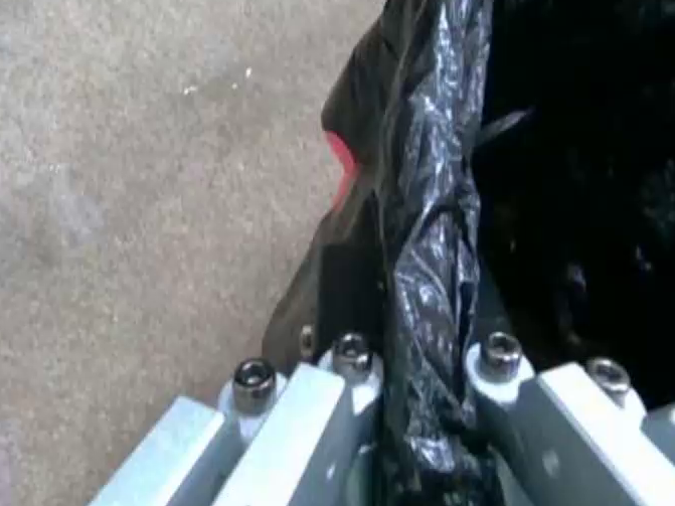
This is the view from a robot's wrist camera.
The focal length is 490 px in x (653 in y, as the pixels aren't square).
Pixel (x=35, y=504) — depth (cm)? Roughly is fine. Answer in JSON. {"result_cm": 27}
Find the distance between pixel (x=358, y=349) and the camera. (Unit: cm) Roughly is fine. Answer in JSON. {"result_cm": 10}
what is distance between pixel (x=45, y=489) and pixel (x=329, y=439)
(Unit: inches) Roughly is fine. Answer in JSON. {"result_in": 10}
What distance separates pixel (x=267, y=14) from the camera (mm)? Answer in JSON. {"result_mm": 415}
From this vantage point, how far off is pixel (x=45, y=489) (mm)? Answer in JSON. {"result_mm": 275}
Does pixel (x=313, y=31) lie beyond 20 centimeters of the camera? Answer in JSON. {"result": true}
